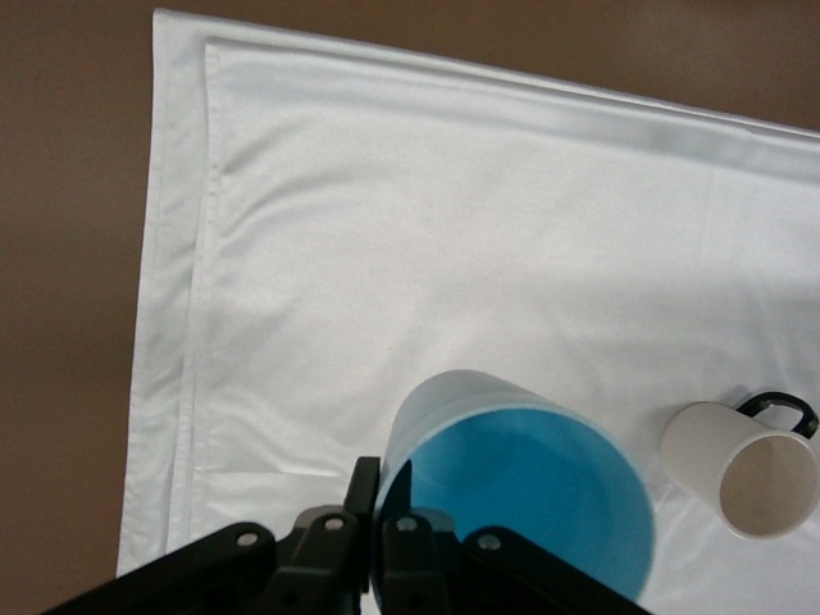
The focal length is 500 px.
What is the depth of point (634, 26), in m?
0.418
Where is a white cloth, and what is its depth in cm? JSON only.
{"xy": [377, 218], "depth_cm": 41.8}
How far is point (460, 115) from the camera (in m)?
0.412
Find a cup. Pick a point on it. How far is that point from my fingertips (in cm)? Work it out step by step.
Where the fingertips would meet: at (382, 500), depth ≈ 16.4 cm
Cup: at (752, 470), depth ≈ 43.3 cm
Forward = object depth − fingertip depth = 43.3 − 16.4 = 26.9 cm
Right of the fingertips ≈ 30.8 cm
Down from the fingertips ≈ 7.7 cm
Total distance = √(forward² + right² + down²) = √(26.9² + 30.8² + 7.7²) = 41.6 cm
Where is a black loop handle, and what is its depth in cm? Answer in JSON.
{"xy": [773, 397], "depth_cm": 46.2}
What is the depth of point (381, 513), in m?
0.129
